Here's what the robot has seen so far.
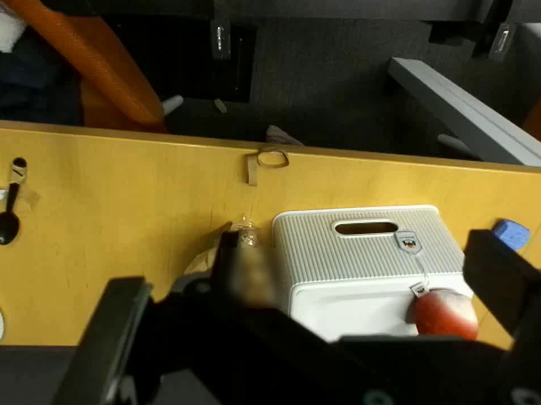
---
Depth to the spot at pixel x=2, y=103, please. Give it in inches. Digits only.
29.8
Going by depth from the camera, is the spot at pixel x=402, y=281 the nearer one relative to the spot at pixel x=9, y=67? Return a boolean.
true
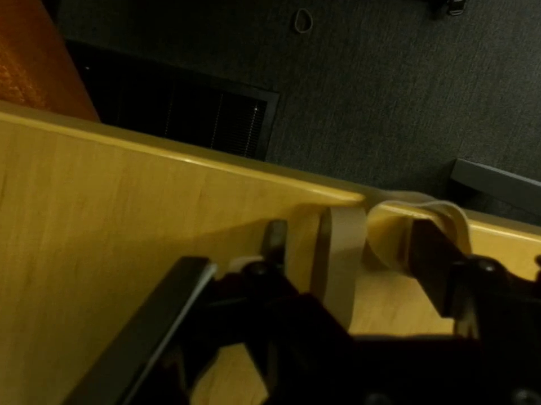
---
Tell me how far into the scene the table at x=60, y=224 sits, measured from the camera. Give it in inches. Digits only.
6.6
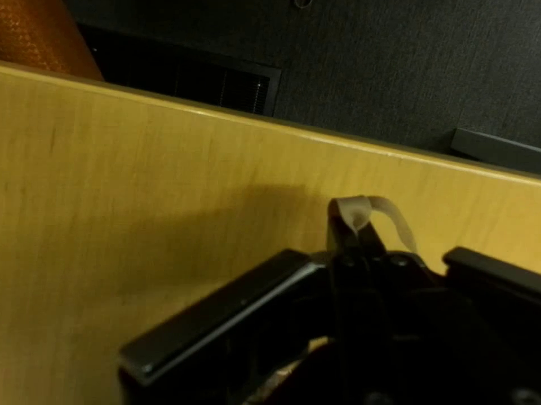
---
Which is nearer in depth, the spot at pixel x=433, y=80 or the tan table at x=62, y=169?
tan table at x=62, y=169
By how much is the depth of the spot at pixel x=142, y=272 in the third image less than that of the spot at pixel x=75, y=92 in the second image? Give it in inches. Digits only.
7.4
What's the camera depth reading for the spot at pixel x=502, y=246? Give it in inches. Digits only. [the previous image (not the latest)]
6.9
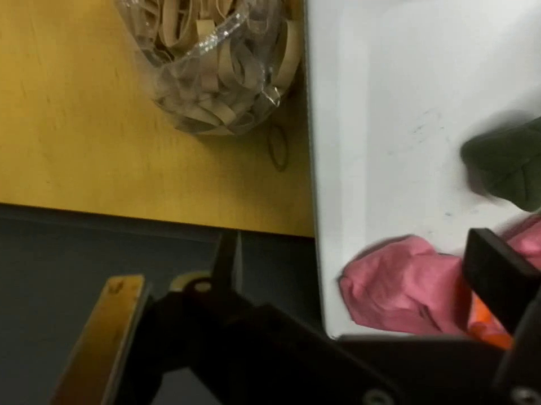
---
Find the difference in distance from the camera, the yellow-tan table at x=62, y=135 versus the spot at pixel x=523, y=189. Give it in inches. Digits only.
10.7
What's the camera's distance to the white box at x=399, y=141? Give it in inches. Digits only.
12.0
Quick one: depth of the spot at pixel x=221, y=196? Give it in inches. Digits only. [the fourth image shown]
21.5
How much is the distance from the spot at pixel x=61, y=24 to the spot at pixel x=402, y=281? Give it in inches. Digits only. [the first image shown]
23.6
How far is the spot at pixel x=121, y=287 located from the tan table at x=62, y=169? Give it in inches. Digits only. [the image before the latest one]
2.7
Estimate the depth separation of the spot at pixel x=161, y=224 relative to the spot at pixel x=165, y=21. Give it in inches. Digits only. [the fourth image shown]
11.5
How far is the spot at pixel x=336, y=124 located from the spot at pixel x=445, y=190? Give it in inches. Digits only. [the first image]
29.8
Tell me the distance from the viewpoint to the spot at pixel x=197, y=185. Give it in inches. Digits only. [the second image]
6.5
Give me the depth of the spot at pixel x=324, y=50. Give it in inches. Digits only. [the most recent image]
10.9
